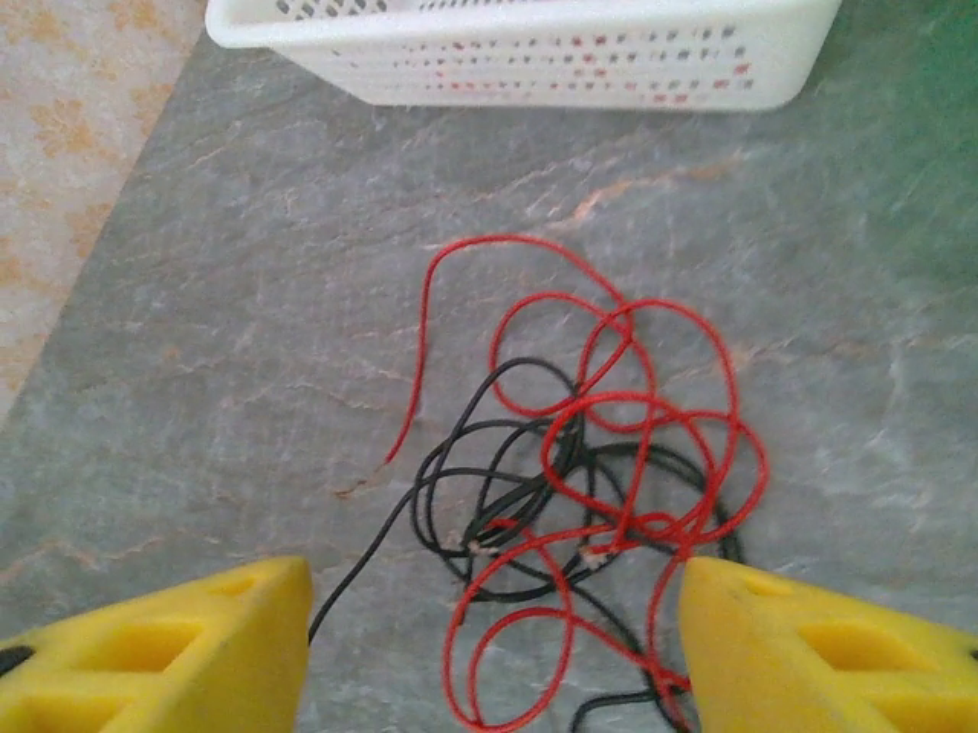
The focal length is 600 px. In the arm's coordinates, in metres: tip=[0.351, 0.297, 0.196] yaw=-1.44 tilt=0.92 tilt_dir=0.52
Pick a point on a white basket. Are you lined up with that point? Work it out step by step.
White basket: pixel (639, 54)
Where the gripper would land if lowered vertically: (690, 593)
Gap right in the image ≈ 0.017 m, ignoring height (the point only appears left of the landing spot because of the viewpoint)
Gap up in the image ≈ 0.208 m
Image right, in the arm's axes = (cos(yaw), sin(yaw)) = (cos(-1.44), sin(-1.44)) = (0.130, -0.991)
Image up, in the arm's axes = (-sin(yaw), cos(yaw)) = (0.991, 0.130)
Move = gap right × image right + gap up × image up = 0.017 × (0.130, -0.991) + 0.208 × (0.991, 0.130) = (0.208, 0.010) m
Goal = tip + move = (0.351, 0.297) + (0.208, 0.010) = (0.559, 0.307) m
Length of the move = √(0.208² + 0.010²) = 0.208 m
Lined up (within 0.02 m)? 0.208 ≥ 0.02, so no
